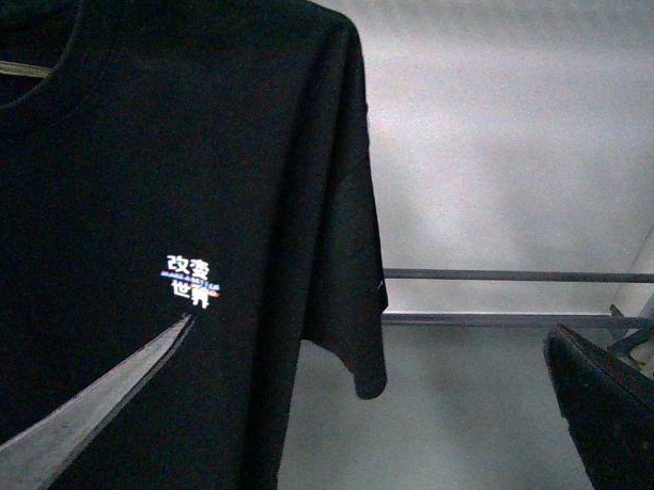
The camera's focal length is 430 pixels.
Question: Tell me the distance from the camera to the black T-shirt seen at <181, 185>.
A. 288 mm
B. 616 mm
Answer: A. 288 mm

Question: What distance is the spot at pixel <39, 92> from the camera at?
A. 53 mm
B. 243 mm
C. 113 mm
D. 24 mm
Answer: B. 243 mm

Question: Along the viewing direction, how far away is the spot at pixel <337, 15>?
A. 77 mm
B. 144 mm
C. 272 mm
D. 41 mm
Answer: C. 272 mm

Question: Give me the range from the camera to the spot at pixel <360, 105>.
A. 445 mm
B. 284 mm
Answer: B. 284 mm

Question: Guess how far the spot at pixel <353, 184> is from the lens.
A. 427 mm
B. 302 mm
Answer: B. 302 mm

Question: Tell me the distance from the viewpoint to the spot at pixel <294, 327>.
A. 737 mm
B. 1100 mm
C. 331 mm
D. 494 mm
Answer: C. 331 mm

